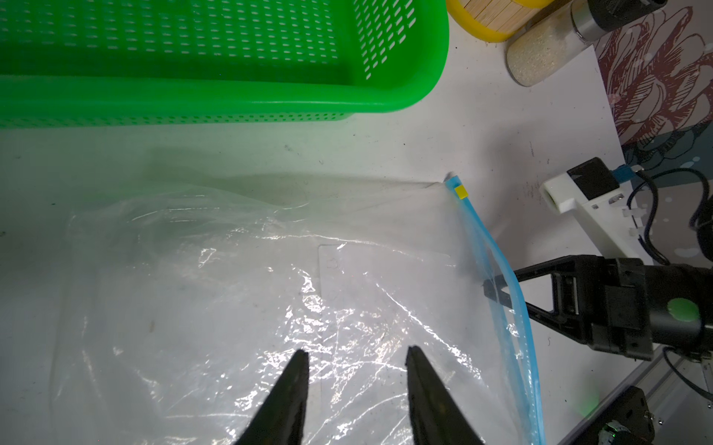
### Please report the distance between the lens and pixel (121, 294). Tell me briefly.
Roughly 18 centimeters from the viewpoint.

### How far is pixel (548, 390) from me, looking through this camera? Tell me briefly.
Estimated at 31 centimeters.

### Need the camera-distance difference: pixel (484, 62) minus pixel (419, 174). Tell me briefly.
The gap is 5 centimeters.

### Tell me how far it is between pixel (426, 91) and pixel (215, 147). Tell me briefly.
It comes to 17 centimeters.

